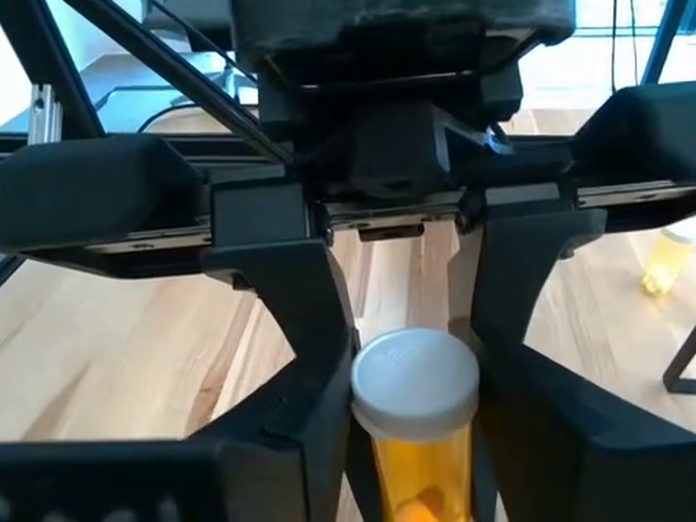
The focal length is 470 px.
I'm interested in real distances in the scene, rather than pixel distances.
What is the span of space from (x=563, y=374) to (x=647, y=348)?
0.960 feet

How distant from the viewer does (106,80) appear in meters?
2.93

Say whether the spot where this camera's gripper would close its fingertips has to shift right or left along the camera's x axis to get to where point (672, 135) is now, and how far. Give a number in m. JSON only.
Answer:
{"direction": "right", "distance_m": 0.058}

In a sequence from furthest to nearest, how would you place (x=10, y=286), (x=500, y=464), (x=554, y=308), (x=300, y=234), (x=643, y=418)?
(x=10, y=286) > (x=554, y=308) > (x=300, y=234) > (x=500, y=464) > (x=643, y=418)

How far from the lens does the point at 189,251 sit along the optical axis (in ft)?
0.40

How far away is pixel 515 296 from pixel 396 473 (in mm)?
50

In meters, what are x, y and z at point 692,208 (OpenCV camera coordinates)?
(0.094, -0.015, 0.123)

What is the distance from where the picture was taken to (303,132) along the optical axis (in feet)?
0.35

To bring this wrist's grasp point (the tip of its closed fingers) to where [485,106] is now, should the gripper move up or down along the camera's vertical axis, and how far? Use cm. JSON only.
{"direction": "up", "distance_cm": 5.5}

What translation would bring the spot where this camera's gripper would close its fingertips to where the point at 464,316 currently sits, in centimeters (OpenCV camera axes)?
(1.4, -0.4, 1.2)

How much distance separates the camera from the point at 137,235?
0.10 meters

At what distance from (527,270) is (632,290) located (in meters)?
0.30

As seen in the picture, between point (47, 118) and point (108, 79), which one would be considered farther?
point (108, 79)

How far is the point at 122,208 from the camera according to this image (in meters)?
0.10

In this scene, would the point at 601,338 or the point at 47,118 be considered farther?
the point at 47,118

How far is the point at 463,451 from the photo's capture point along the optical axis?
94 mm

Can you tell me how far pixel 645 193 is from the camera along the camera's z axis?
11.6 centimetres

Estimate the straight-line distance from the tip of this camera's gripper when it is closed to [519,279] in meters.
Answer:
0.03

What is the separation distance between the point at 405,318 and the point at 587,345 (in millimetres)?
129

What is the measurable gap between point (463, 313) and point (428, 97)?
55 mm

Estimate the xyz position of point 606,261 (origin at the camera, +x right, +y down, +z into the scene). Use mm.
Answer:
(213, 1, 374)

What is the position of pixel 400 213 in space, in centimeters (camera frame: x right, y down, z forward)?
(1.4, -1.2, 12.4)

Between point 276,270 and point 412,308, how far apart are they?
260 millimetres

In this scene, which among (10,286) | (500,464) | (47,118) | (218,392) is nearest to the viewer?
(500,464)

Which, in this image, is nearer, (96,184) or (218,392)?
(96,184)

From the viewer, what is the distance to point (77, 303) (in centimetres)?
38.8

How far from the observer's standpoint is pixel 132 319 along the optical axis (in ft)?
1.22
